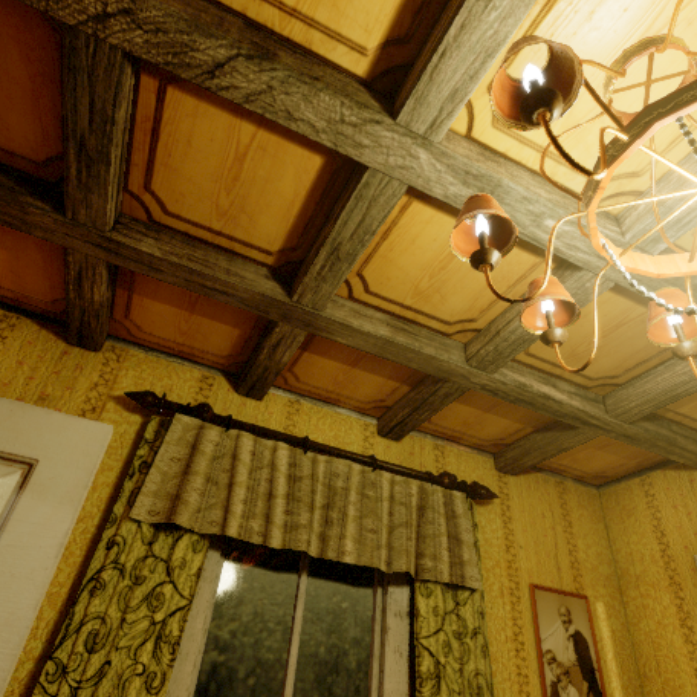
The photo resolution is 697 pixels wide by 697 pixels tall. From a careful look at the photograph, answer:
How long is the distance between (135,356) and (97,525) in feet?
2.69

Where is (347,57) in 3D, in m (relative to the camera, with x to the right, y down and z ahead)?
(0.00, -0.79, 1.31)

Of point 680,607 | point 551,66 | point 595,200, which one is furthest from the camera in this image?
point 680,607

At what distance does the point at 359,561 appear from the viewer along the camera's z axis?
2.29 m

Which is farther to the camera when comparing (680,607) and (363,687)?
(680,607)

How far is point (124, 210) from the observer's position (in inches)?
71.6

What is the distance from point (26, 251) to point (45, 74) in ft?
2.85

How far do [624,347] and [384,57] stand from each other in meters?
1.66

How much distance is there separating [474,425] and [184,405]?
1.65 metres

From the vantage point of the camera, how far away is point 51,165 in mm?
1686

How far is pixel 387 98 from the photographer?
4.52 ft

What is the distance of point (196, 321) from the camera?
7.67ft

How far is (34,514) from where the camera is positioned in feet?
4.15

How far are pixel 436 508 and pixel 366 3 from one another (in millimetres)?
2248

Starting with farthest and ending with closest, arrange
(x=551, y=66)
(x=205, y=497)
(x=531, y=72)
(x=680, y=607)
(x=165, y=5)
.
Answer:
(x=680, y=607) → (x=205, y=497) → (x=165, y=5) → (x=551, y=66) → (x=531, y=72)

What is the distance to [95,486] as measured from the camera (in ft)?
6.98

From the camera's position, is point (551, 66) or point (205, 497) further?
point (205, 497)

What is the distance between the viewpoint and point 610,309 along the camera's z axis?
201cm

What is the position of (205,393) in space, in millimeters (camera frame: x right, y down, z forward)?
(-746, 233, 2561)

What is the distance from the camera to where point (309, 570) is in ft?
7.97

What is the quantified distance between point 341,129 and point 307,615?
211 centimetres

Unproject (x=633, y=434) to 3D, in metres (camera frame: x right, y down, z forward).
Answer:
(1.50, 0.45, 2.58)

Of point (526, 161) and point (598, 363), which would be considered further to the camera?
point (598, 363)
